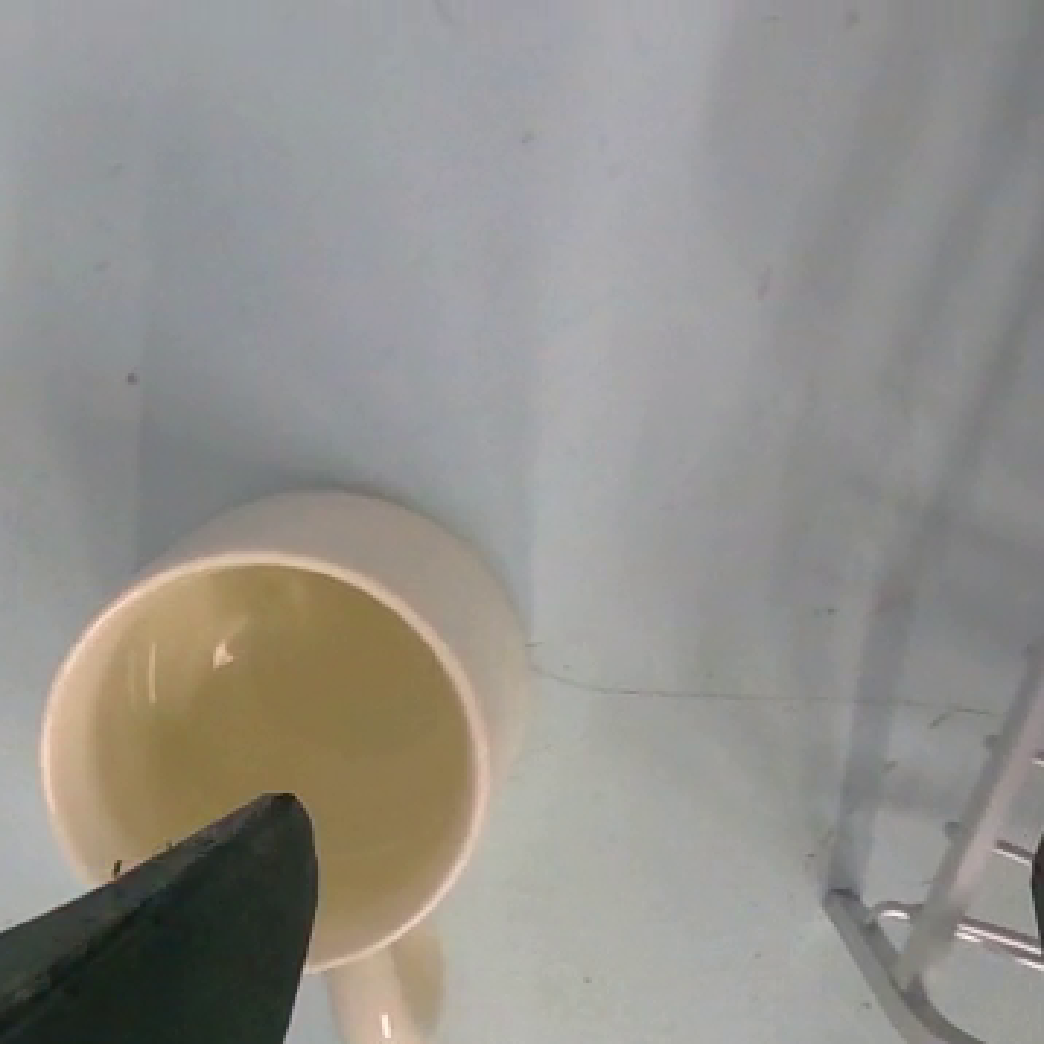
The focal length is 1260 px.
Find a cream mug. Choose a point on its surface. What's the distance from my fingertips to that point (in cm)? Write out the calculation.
Where the fingertips would meet: pixel (670, 851), depth ≈ 14.9 cm
Cream mug: pixel (301, 666), depth ≈ 33.3 cm
Forward = object depth − fingertip depth = 33.3 − 14.9 = 18.4 cm
Right of the fingertips ≈ -10.0 cm
Down from the fingertips ≈ -2.7 cm
Distance = √(forward² + right² + down²) = √(18.4² + (-10.0)² + (-2.7)²) = 21.1 cm
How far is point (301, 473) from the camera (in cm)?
32.3
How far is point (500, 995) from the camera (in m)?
0.36
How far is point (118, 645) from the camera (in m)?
0.25
